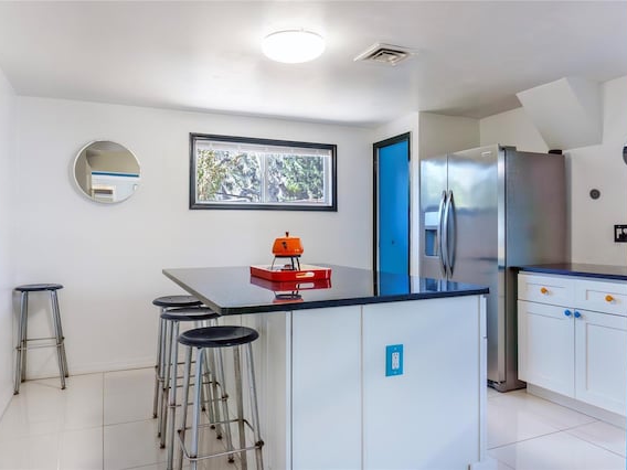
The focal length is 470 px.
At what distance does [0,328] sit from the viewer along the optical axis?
3.19m

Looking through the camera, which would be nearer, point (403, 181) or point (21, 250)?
point (21, 250)

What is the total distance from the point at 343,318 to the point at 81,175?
3.16 meters

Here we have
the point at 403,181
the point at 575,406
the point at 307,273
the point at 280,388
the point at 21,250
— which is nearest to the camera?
the point at 280,388

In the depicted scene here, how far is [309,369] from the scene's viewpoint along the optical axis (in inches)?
73.0

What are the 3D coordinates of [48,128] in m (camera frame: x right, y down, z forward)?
(-2.25, -0.90, 4.00)

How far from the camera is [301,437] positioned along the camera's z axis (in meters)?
1.84

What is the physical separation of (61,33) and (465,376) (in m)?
2.88

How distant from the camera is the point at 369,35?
8.90ft

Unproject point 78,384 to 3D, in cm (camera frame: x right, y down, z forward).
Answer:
(-189, 121, 380)

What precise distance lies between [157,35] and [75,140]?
181 centimetres

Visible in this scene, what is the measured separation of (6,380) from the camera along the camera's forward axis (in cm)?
331

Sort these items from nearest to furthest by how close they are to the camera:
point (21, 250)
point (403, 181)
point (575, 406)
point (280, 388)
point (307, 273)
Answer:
point (280, 388), point (307, 273), point (575, 406), point (21, 250), point (403, 181)

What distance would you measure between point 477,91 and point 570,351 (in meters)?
2.11

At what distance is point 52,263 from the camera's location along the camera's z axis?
401 cm

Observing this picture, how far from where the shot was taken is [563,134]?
3794 mm

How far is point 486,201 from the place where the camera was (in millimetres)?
3599

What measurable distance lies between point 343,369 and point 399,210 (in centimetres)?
317

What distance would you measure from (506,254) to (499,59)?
1405 millimetres

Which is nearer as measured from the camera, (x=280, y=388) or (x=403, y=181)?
(x=280, y=388)

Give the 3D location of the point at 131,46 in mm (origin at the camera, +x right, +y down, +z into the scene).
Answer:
(-1116, -1157, 2888)

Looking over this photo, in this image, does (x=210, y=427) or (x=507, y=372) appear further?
(x=507, y=372)

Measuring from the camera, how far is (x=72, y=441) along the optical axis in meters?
2.75
